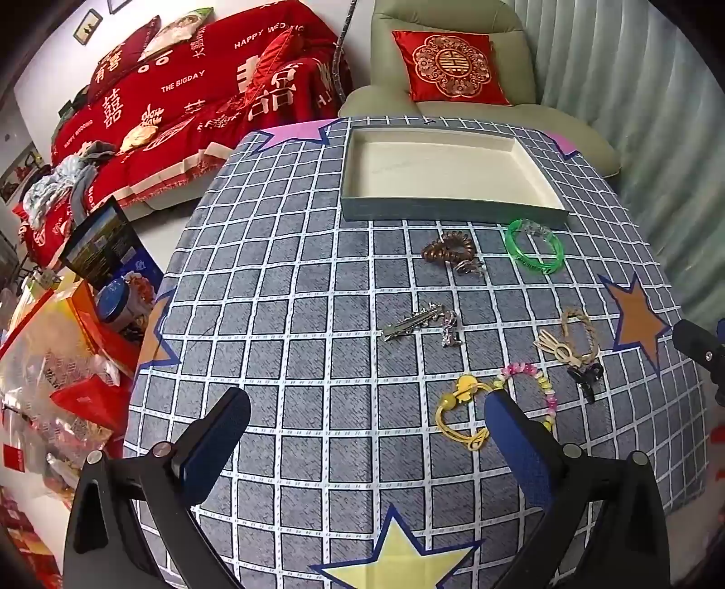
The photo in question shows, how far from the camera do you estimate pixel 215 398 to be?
8.69 inches

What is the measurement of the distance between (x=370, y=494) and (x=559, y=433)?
16.9cm

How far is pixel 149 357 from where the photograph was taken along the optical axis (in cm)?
23.9

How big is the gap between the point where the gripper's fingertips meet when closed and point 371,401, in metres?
0.09

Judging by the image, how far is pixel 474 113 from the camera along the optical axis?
28.82 inches

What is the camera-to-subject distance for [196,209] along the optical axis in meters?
0.36

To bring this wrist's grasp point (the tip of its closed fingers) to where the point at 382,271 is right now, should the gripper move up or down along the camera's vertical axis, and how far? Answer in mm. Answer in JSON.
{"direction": "up", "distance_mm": 74}

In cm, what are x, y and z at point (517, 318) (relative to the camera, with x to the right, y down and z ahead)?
(14.7, 0.8, 24.3)

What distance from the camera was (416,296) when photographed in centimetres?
26.1

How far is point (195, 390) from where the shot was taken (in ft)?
0.74

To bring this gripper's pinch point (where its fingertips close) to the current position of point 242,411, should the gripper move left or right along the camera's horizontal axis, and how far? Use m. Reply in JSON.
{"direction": "left", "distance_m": 0.046}

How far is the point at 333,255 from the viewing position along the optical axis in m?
0.29

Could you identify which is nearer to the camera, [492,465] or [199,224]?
[492,465]

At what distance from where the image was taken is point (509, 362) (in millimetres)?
223

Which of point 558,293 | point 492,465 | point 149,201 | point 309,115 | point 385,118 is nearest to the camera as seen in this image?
point 492,465

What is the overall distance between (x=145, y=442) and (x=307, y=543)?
18.7cm

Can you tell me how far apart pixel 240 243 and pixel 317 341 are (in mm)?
172

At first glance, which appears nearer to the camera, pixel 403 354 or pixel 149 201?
pixel 403 354

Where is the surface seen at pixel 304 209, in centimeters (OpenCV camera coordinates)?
(-7.8, -12.9, 33.7)

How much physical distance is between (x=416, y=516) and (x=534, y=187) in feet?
1.46

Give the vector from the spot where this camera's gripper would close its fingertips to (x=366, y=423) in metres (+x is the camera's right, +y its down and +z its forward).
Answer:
(0.001, 0.054, 0.077)

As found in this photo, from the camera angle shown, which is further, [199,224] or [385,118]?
[385,118]

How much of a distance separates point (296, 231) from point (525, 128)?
1.910 feet

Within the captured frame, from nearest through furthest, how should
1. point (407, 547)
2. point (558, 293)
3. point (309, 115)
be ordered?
point (407, 547) → point (558, 293) → point (309, 115)

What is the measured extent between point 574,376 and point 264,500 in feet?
0.97

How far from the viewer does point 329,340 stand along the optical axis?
0.805 ft

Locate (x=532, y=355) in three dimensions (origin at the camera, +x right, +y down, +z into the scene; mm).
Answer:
(154, 42, 223)
